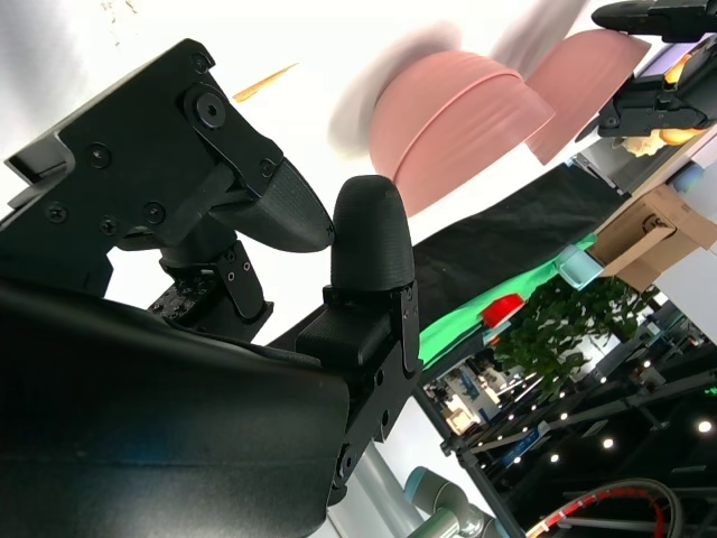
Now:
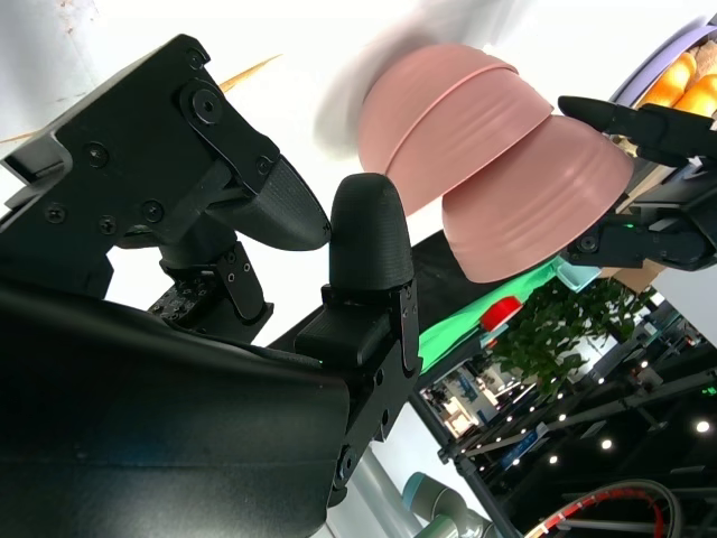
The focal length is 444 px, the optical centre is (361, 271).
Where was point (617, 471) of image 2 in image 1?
[618, 470]
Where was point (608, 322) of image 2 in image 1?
[611, 321]
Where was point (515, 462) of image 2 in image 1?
[517, 460]
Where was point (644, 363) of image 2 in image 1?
[647, 363]
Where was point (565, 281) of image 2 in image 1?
[567, 279]
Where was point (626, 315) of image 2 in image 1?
[629, 314]
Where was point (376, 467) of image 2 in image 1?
[379, 462]
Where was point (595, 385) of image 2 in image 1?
[597, 384]
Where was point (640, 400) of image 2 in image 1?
[642, 400]
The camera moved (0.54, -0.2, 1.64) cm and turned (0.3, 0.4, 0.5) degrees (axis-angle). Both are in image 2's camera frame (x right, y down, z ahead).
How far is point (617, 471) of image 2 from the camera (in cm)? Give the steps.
Match in image 1: (618, 470)
Lens distortion: small
With the camera's turn undone = (618, 470) rotated by (-0.3, -0.4, -0.5) degrees = (616, 470)
Shift in x = 616 - 617 = -1 px, too small to triangulate
Estimated depth: about 440.1 cm
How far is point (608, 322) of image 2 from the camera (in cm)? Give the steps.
Match in image 1: (611, 321)
Lens distortion: small
With the camera's turn undone = (611, 321) rotated by (-0.3, -0.4, -0.5) degrees = (608, 321)
Shift in y = 321 - 322 = -1 px, too small to triangulate
Estimated depth: about 393.2 cm
